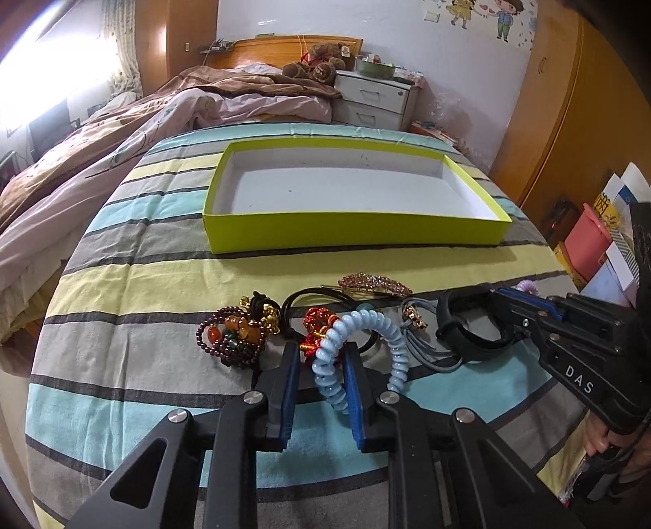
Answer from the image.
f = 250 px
### Straight-line distance, the surface at <370, 447> to the surface at <199, 379>?
(1) 9.6 centimetres
(2) 2.1 centimetres
(3) 3.4 centimetres
(4) 5.8 centimetres
(1) 9.6 centimetres

### What is the depth value of the surface at <199, 379>?
(1) 11.5 centimetres
(2) 6.4 centimetres
(1) 11.5 centimetres

### Now determine: the surface at <445, 348> or the surface at <370, 447>, which is farther from the camera?
(1) the surface at <370, 447>
(2) the surface at <445, 348>
(2) the surface at <445, 348>

### the surface at <306, 382> further from lens than the surface at <269, 252>
(1) No
(2) Yes
(1) No

### Is it more than 10 centimetres from the camera to the surface at <296, 225>?
(1) No
(2) Yes
(2) Yes

### Depth to the surface at <337, 330>, please.
(1) 24.0 centimetres
(2) 11.1 centimetres
(2) 11.1 centimetres

